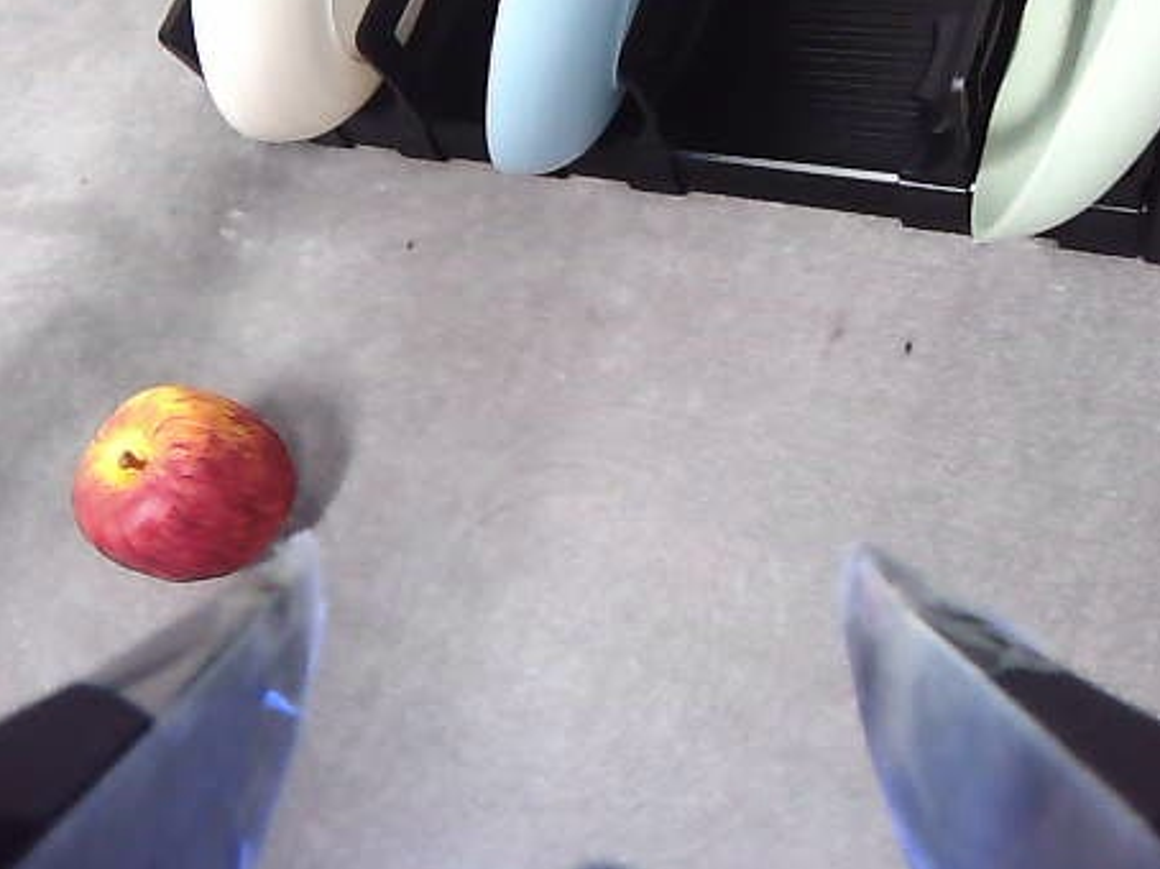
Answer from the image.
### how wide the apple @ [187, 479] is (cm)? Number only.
7.5

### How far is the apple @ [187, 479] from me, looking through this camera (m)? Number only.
0.416

